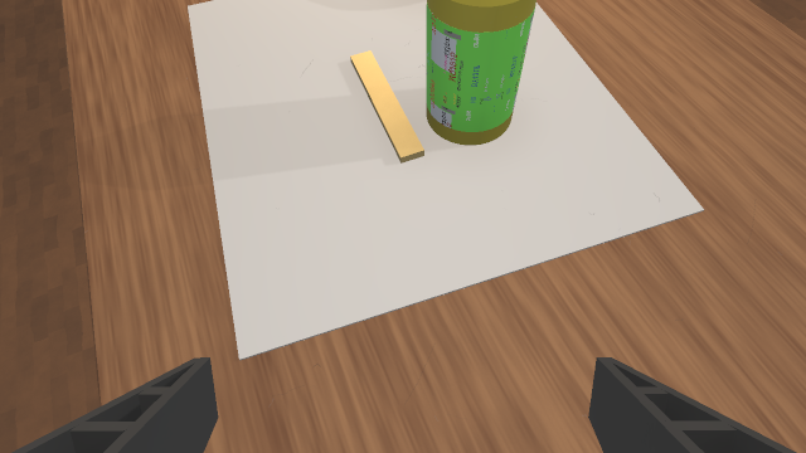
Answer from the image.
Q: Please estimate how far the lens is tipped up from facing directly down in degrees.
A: 32
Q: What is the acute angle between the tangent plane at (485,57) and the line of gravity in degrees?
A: 0
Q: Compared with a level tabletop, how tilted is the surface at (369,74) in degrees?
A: 1
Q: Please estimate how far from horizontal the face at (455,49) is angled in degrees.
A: 90
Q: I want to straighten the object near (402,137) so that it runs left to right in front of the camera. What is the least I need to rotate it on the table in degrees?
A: 69
